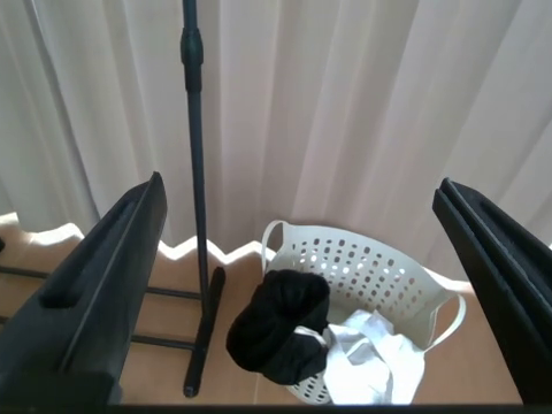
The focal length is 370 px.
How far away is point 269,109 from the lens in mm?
933

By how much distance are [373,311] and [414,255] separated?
269 millimetres

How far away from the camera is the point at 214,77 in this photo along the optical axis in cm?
86.8

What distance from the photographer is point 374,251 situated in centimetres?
102.7

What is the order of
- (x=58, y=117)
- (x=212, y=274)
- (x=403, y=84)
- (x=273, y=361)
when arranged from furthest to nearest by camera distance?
(x=212, y=274)
(x=58, y=117)
(x=403, y=84)
(x=273, y=361)

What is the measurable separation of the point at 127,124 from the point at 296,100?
0.472 meters

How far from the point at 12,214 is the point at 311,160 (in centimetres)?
109.4

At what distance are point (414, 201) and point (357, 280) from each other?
0.283m

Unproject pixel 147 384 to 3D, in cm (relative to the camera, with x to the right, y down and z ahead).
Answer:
(-34.0, 47.2, 99.4)

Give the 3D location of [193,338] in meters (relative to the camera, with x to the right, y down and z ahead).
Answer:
(-0.240, 0.386, 1.102)

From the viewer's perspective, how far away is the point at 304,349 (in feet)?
2.424

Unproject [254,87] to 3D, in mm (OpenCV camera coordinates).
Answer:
(-49, -279, 881)

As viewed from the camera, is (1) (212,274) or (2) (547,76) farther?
(1) (212,274)

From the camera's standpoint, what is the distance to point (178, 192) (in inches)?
45.44

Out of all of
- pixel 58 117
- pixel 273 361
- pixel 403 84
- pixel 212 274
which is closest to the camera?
pixel 273 361

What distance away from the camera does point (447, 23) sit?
2.447ft

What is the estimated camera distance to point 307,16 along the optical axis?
2.536 ft

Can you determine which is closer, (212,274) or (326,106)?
(326,106)

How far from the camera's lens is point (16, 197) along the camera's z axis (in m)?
1.175

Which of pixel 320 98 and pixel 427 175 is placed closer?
pixel 320 98

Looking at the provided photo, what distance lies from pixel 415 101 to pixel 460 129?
14.1 centimetres

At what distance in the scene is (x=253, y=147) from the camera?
3.281 feet

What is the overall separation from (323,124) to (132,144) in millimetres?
540
